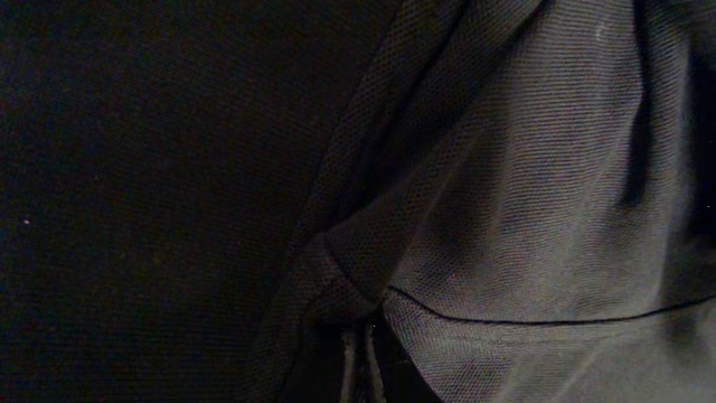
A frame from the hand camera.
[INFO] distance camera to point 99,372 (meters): 0.080
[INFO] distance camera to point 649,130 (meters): 0.124
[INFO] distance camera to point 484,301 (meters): 0.112
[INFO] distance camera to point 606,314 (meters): 0.142
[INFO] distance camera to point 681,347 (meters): 0.169
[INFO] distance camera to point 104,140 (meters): 0.071
